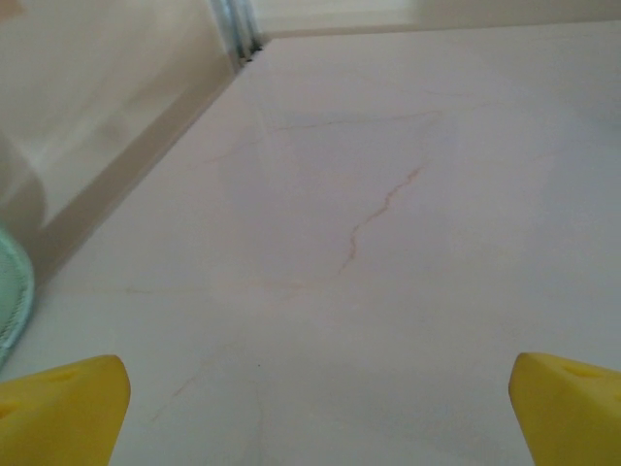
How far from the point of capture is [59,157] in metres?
0.304

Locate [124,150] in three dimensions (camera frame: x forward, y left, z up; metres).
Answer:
(0.357, 0.175, 0.076)

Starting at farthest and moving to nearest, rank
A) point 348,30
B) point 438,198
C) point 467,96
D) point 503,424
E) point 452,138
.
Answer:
point 348,30, point 467,96, point 452,138, point 438,198, point 503,424

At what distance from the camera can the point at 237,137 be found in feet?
1.044

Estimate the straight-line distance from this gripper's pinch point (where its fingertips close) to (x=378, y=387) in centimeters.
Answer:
7.7

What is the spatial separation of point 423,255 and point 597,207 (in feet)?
0.315

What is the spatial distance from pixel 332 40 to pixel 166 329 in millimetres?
366

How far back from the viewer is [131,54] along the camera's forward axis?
1.167 ft

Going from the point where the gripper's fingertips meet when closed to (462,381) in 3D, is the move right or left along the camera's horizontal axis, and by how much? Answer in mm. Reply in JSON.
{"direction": "right", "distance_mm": 60}

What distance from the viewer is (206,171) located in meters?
0.293

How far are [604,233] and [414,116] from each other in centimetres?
15.1

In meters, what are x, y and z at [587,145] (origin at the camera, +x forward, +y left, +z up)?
(0.233, -0.171, 0.054)

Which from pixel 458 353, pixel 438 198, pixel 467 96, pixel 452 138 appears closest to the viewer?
pixel 458 353

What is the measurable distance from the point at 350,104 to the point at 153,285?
212mm

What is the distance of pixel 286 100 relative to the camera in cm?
34.7

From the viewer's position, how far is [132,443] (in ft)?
0.532

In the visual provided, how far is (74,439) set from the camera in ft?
0.248

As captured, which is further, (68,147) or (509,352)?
(68,147)

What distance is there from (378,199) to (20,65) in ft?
0.891

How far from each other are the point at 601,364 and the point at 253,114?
299 millimetres

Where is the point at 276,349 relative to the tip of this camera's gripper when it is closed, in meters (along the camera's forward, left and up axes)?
(0.086, 0.018, -0.021)

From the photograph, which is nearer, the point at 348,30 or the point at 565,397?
the point at 565,397

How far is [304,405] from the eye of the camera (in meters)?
0.160

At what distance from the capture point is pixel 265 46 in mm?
452

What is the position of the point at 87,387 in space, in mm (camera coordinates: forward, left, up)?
(80, 47, -33)

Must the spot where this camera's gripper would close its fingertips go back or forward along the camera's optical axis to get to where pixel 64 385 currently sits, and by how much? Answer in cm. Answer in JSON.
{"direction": "back", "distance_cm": 1.9}

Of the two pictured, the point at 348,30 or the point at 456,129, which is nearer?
the point at 456,129
